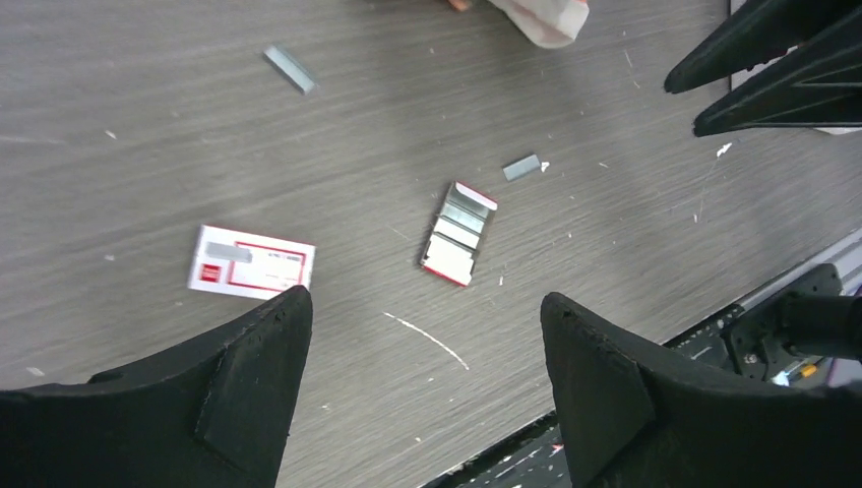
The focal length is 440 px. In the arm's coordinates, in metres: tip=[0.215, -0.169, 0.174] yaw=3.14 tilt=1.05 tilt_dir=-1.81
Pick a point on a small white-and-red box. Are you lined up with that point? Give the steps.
Small white-and-red box: pixel (246, 264)
Where the gripper would land if lowered vertically: (336, 302)
Gap right in the image: about -0.058 m
Gap up in the image: about 0.023 m
Image right, in the arm's axes = (cos(yaw), sin(yaw)) = (cos(3.14), sin(3.14)) = (-1.000, 0.002)
Image up, in the arm's axes = (-sin(yaw), cos(yaw)) = (-0.002, -1.000)
Move = gap right * image right + gap up * image up = -0.058 * (-1.000, 0.002) + 0.023 * (-0.002, -1.000) = (0.058, -0.023) m
New position = tip + move = (0.215, -0.169) + (0.058, -0.023) = (0.273, -0.192) m
Length of the move = sqrt(0.058^2 + (-0.023)^2) = 0.062 m
Lined up (within 0.02 m)? 0.062 >= 0.02, so no
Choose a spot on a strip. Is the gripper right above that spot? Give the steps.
Strip: pixel (276, 55)
Where the gripper would land if lowered vertically: (336, 302)
Gap right in the image: about -0.046 m
Gap up in the image: about 0.164 m
Image right, in the arm's axes = (cos(yaw), sin(yaw)) = (cos(3.14), sin(3.14)) = (-1.000, 0.002)
Image up, in the arm's axes = (-sin(yaw), cos(yaw)) = (-0.002, -1.000)
Move = gap right * image right + gap up * image up = -0.046 * (-1.000, 0.002) + 0.164 * (-0.002, -1.000) = (0.046, -0.164) m
New position = tip + move = (0.215, -0.169) + (0.046, -0.164) = (0.261, -0.333) m
Length of the move = sqrt(0.046^2 + (-0.164)^2) = 0.170 m
Lined up (within 0.02 m)? 0.170 >= 0.02, so no
